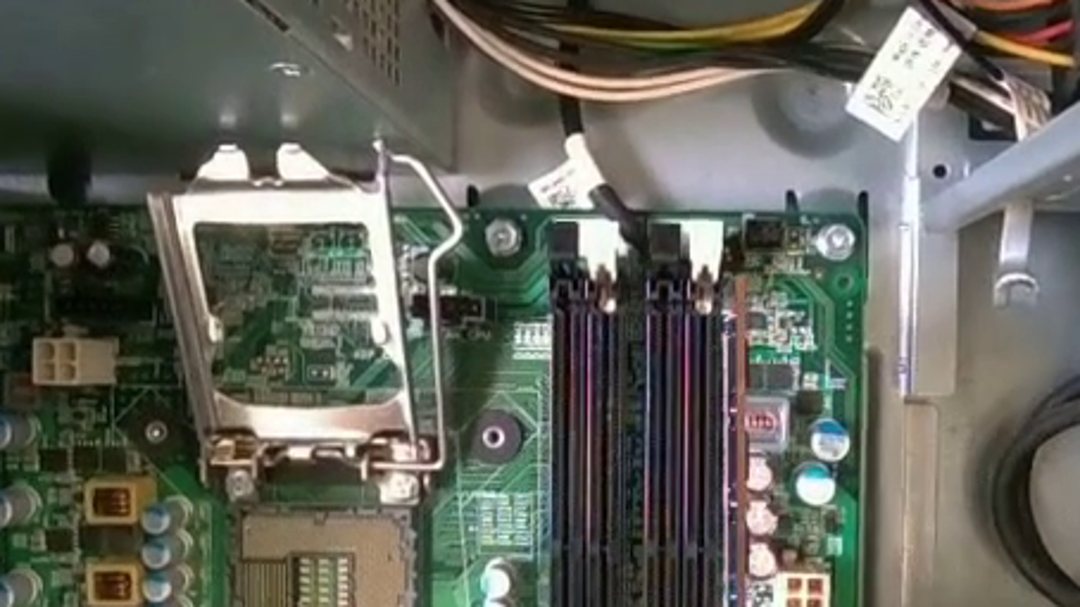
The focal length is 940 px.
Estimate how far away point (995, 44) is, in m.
0.174
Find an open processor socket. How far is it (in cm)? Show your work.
Position in the image: (327, 593)
Edges: (234, 602), (410, 602)
Size in the image = 410 - 234 = 176 px
Real size ~ 3.8 cm
Distance from the camera = focal length * real size / size in the image = 940 * 3.8 / 176 = 20.3 cm
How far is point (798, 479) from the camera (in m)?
0.199
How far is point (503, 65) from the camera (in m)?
0.195
